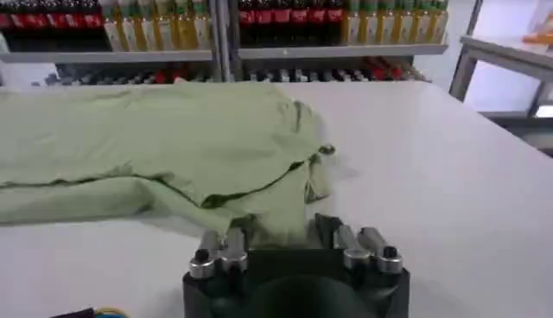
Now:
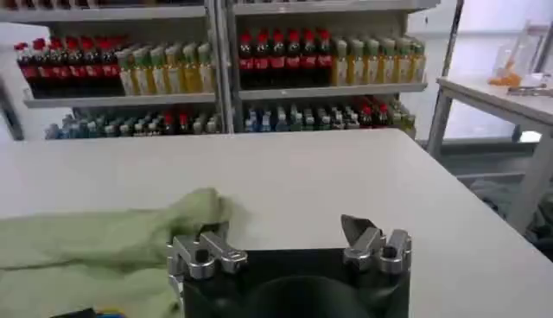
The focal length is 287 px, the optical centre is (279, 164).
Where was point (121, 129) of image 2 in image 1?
hidden
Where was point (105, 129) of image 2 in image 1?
hidden
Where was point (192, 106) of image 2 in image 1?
[188, 67]
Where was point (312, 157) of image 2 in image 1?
[325, 108]
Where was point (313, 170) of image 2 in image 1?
[327, 121]
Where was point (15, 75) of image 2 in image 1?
out of view
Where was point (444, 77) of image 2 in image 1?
[469, 36]
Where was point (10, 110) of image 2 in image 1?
out of view
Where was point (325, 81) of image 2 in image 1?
[334, 40]
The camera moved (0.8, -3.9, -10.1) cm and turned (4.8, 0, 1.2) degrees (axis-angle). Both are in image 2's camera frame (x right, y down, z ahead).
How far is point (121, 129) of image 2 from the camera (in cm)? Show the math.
Match in image 1: hidden, so can't triangulate
Estimated depth ≈ 139.8 cm
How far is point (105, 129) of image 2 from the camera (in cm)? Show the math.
Match in image 1: hidden, so can't triangulate
Estimated depth ≈ 139.2 cm
